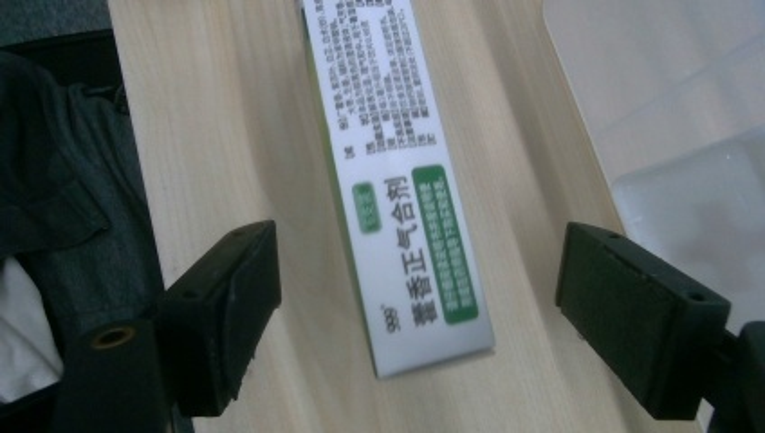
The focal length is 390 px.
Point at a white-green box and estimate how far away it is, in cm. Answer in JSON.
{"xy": [428, 323], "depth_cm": 8.3}
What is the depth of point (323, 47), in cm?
9.1
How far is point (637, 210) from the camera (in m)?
0.137
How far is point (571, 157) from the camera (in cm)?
19.8
